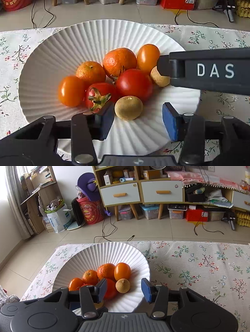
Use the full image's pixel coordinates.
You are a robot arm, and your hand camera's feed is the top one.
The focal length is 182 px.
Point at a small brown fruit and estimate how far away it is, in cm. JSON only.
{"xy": [129, 107], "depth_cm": 16.2}
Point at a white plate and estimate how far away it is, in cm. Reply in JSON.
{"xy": [45, 73], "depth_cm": 19.2}
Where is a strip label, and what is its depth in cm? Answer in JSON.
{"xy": [215, 70], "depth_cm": 7.3}
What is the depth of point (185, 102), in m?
0.172
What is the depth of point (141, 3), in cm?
109.9
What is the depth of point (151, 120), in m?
0.166
